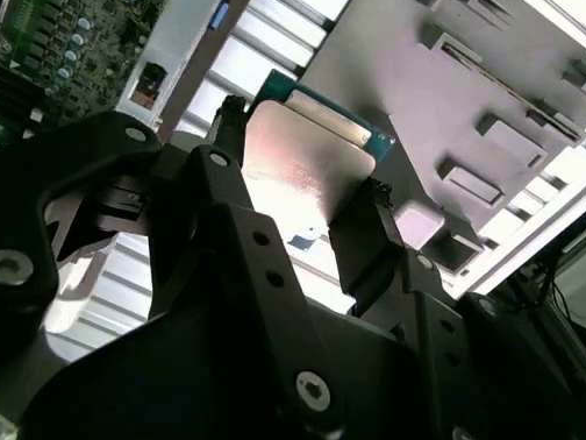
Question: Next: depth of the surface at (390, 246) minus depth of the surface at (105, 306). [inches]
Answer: -14.3

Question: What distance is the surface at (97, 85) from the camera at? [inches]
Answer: 13.1

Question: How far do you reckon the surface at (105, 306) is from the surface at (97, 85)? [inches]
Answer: 10.1

